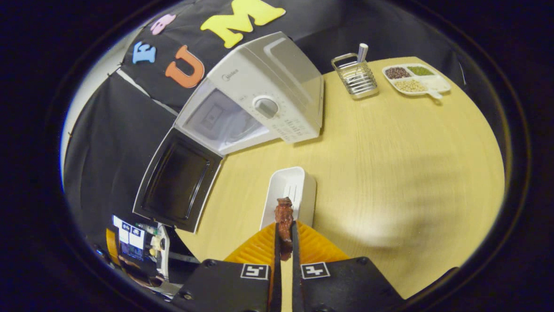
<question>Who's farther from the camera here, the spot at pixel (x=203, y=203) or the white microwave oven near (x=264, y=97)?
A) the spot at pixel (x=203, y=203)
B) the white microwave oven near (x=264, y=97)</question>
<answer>A</answer>
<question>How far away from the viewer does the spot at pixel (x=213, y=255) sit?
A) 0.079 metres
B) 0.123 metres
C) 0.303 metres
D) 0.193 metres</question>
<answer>C</answer>
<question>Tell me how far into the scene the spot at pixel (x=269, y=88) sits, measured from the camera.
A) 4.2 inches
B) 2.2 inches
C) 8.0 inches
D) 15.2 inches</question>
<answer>C</answer>
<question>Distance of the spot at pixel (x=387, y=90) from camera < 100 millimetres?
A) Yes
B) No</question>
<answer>B</answer>
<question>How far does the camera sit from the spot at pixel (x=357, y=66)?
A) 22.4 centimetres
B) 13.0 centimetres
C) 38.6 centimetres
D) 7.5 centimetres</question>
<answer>A</answer>
